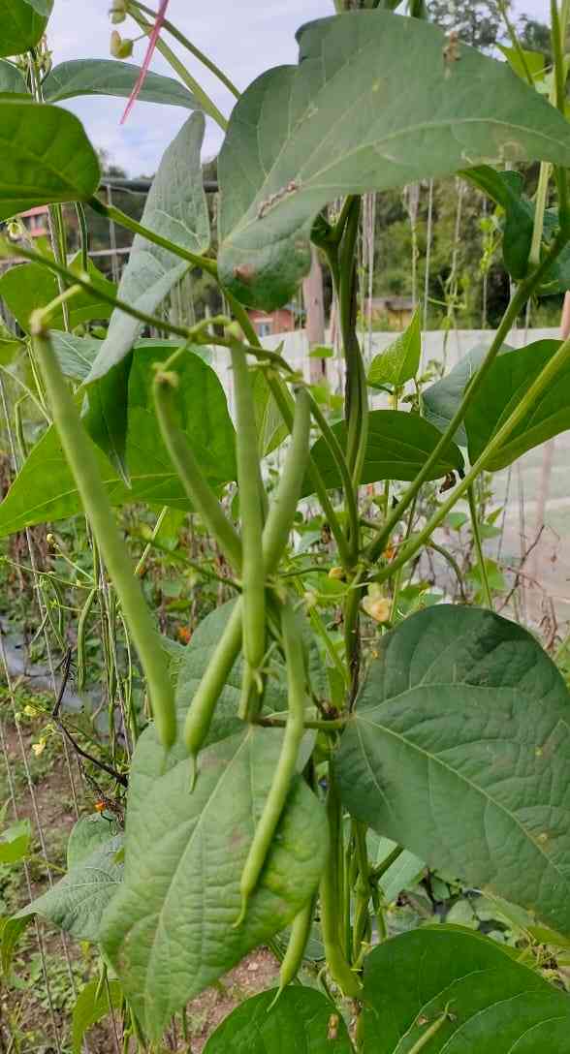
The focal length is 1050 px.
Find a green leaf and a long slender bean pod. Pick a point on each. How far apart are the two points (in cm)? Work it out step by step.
Green leaf: pixel (205, 869), depth ≈ 35.6 cm
Long slender bean pod: pixel (107, 535), depth ≈ 33.0 cm
Gap across the image ≈ 11.7 cm
Depth gap = 35.6 - 33.0 = 2.6 cm
Straight-line distance = sqrt(gap across the image^2 + depth gap^2) = sqrt(11.7^2 + 2.6^2) = 12.0 cm
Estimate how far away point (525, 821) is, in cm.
37.5
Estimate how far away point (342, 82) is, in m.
0.349
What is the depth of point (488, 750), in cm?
38.9
